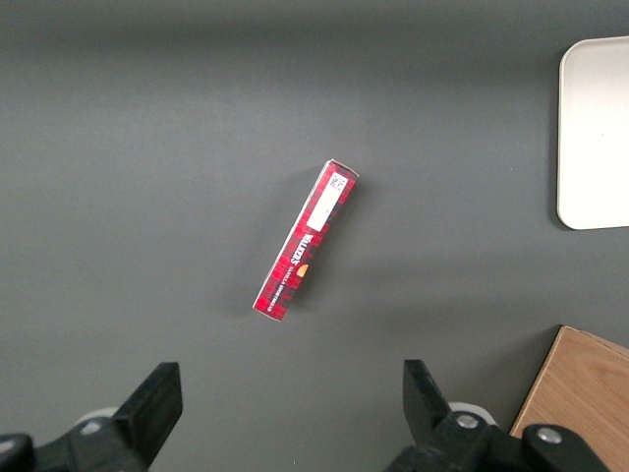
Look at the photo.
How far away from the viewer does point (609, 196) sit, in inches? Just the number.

21.8

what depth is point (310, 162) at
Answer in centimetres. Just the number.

54.3

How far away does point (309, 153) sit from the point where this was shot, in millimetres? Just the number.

541

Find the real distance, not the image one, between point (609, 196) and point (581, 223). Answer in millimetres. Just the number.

56

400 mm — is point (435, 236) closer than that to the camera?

no

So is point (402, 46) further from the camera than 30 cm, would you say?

yes

